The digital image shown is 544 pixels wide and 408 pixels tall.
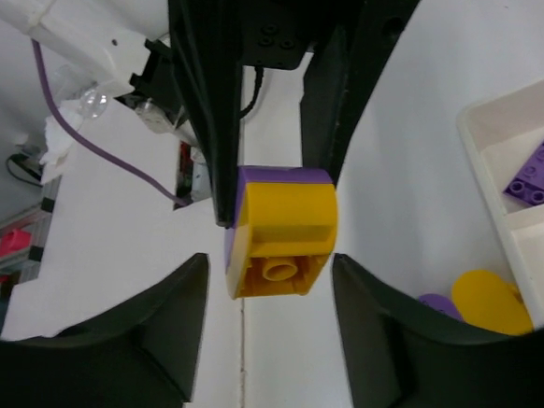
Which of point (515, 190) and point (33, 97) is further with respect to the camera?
point (33, 97)

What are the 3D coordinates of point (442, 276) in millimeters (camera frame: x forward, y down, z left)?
(313, 63, -147)

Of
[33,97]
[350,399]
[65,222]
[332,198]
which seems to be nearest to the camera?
[332,198]

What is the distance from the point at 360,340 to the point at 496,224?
200 millimetres

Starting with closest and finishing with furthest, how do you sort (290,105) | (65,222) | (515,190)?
1. (515,190)
2. (290,105)
3. (65,222)

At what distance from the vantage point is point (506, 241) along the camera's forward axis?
0.24 metres

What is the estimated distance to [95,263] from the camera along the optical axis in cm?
62.6

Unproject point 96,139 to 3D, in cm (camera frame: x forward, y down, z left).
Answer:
(79.3, -13.9, 37.7)

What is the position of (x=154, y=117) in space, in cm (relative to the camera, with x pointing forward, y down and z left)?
(43.9, -10.3, 13.9)

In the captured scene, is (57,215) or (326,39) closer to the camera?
(326,39)

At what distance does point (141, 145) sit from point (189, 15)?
1.981 ft

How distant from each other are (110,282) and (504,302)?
534mm

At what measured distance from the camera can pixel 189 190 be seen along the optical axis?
1.780 ft

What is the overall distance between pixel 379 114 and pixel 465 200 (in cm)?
13.7

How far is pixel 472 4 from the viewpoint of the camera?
388mm

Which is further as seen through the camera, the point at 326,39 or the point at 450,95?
the point at 450,95

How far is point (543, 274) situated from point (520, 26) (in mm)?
241

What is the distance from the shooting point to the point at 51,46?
36.6cm

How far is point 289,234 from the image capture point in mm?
120

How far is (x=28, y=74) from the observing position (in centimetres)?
96.0

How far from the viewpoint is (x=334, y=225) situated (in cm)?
12.2

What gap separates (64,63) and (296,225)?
3.184 ft

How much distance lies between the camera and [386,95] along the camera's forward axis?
41.1cm
